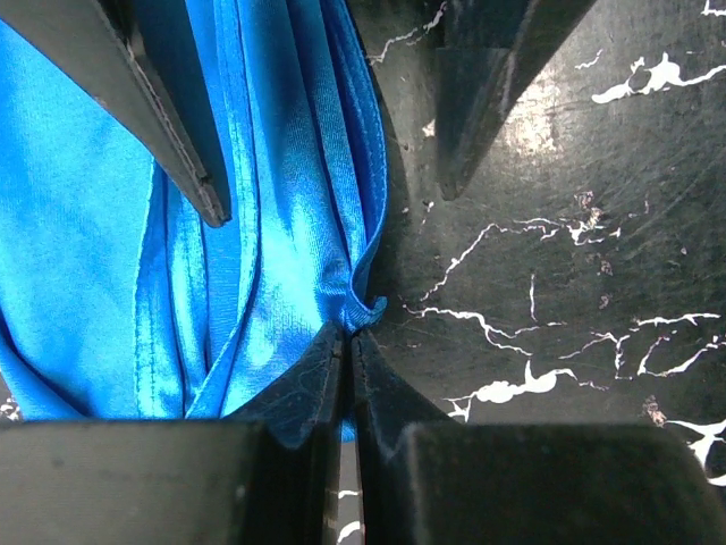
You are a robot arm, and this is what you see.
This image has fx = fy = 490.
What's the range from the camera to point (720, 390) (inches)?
Depth: 6.8 inches.
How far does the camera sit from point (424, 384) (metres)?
Estimated at 0.184 metres.
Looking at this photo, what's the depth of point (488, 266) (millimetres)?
Its depth is about 172 millimetres.
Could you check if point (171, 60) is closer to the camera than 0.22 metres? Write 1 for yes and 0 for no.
1
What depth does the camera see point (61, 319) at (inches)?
7.1 inches, roughly.
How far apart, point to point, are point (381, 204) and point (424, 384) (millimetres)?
They're about 70 millimetres apart.
